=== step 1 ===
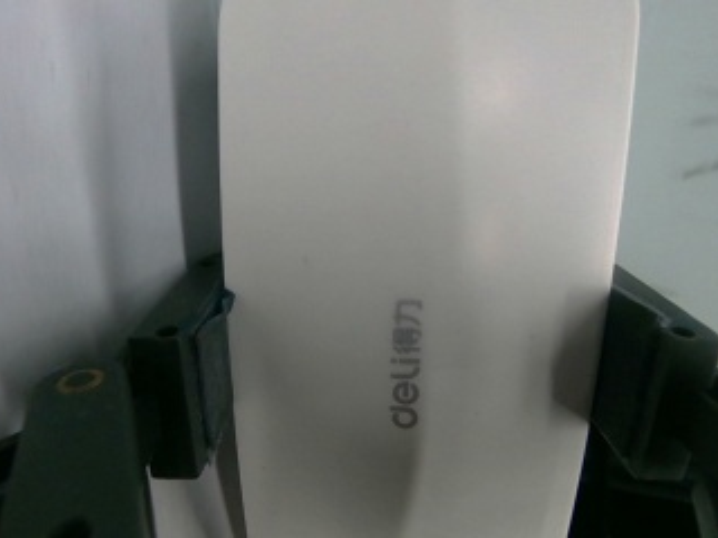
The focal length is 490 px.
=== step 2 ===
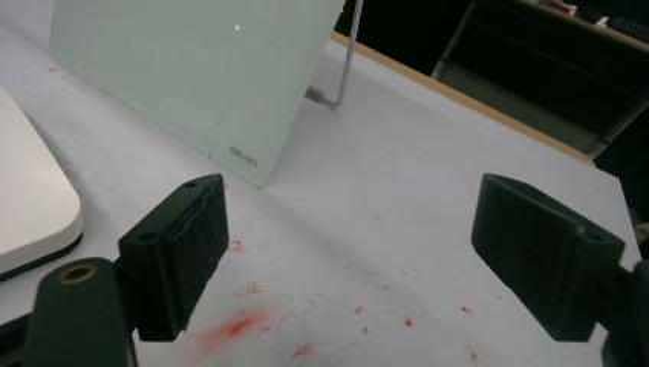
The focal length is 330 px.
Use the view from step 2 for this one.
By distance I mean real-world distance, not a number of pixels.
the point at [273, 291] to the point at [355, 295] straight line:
0.046 meters.
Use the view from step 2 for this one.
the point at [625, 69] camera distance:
1.165 meters.
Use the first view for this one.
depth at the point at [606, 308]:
0.084 meters.
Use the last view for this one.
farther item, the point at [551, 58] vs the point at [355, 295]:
The point at [551, 58].
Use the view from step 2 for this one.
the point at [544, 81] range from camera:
1.345 meters.
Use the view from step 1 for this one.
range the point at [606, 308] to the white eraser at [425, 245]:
0.034 meters.
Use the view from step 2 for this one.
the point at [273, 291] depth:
0.172 meters.
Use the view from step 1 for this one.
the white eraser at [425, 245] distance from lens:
0.082 meters.
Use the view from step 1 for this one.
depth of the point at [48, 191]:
0.074 meters.
